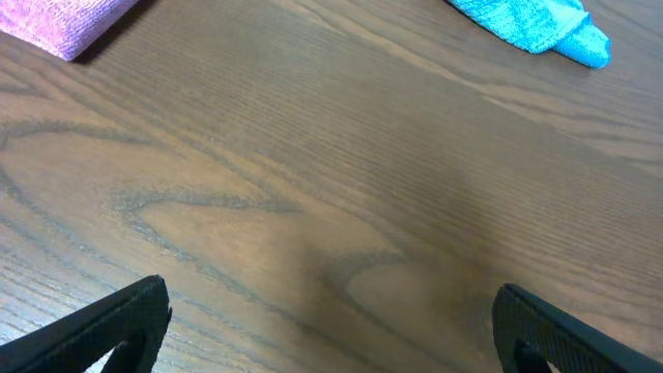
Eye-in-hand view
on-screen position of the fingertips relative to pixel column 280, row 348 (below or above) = above
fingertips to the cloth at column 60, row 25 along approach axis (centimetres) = 18.5
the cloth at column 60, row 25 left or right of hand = left
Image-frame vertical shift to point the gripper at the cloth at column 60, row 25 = up
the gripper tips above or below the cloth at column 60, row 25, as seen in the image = below
